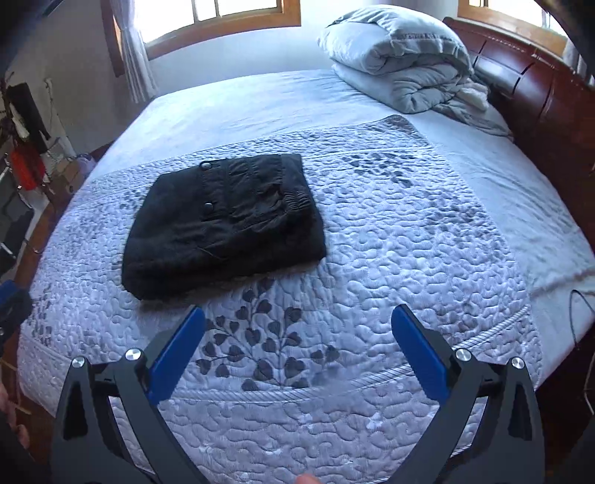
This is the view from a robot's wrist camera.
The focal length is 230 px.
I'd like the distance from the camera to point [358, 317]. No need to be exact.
11 inches
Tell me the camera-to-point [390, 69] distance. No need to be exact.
28 inches
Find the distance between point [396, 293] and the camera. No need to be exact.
11 inches
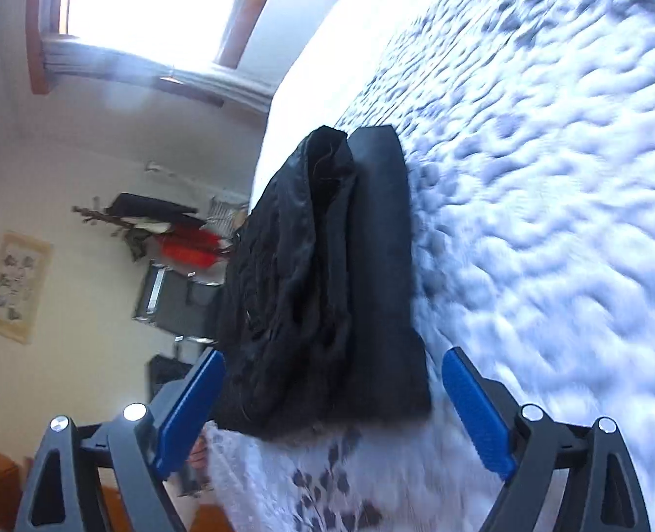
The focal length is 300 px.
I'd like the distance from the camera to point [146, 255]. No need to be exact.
88 inches
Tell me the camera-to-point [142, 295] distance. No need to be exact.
62 inches
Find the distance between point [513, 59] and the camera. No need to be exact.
5 inches
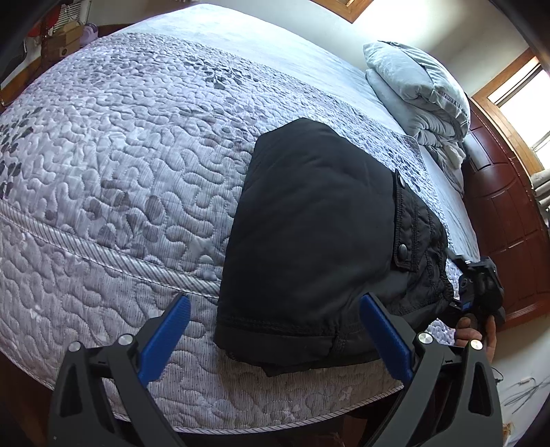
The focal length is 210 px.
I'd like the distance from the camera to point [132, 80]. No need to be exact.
9 inches
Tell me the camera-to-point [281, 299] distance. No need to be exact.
6 inches
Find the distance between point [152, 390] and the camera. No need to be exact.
5 inches
